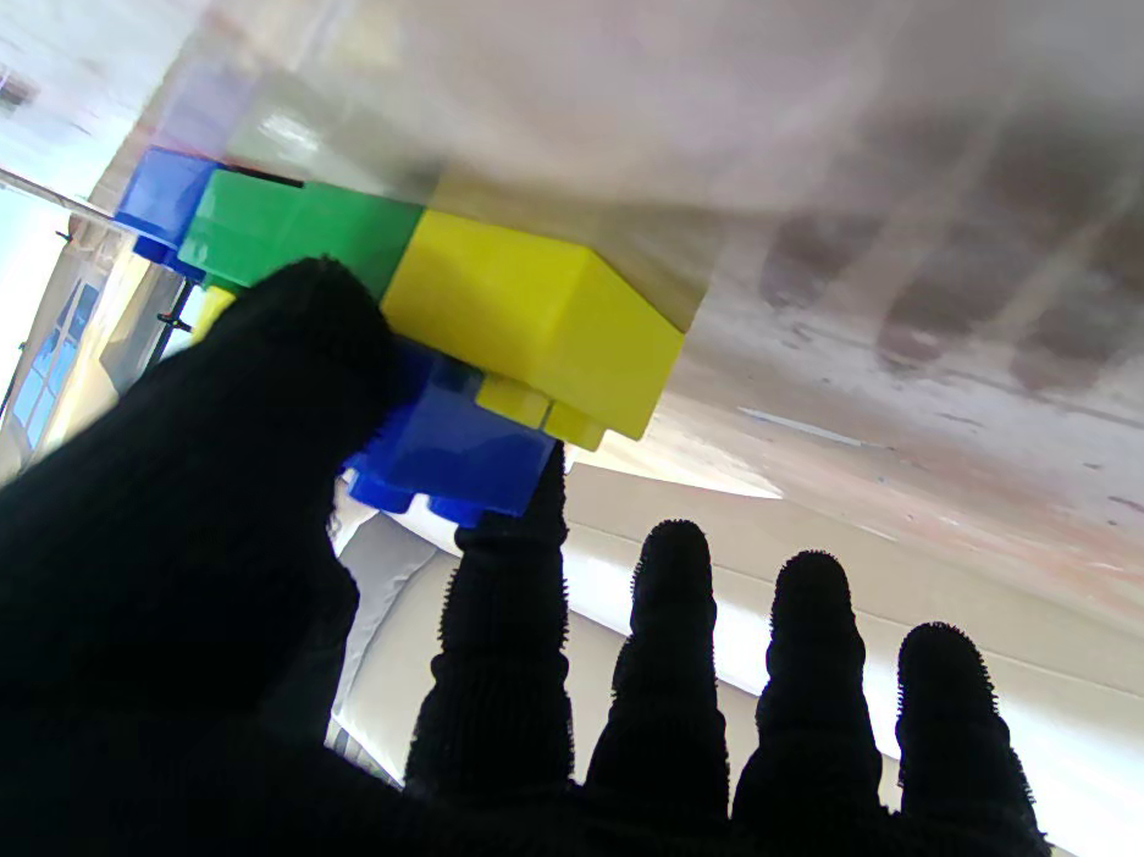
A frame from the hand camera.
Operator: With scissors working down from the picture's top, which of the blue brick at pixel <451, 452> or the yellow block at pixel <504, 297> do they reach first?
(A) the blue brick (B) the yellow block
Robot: B
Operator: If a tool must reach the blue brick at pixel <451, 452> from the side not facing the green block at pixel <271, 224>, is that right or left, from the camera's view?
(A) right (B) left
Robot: A
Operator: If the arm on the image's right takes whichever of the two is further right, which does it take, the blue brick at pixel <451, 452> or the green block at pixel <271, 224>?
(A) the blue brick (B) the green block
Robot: A
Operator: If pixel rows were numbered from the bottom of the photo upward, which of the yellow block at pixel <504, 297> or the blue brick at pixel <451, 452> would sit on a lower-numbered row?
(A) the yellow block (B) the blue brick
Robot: B
